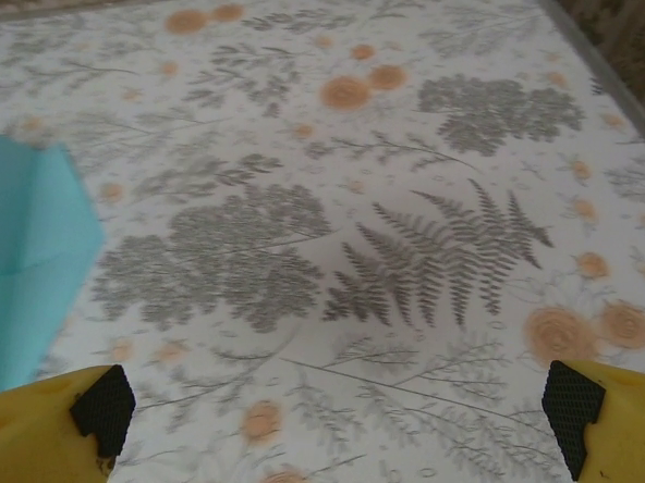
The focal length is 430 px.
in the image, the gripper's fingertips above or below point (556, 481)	above
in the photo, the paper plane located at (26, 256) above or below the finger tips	above
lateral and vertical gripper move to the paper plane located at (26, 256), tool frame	20cm to the left, 7cm down
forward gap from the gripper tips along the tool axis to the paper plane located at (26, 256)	17cm
